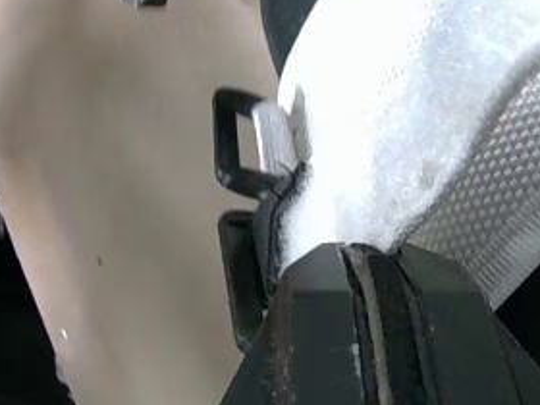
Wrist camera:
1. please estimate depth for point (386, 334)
69 mm
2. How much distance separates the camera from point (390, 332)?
69 mm
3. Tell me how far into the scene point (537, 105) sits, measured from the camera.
80 mm
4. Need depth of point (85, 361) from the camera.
272 mm
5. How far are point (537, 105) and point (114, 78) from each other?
225 mm
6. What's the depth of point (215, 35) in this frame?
244 mm
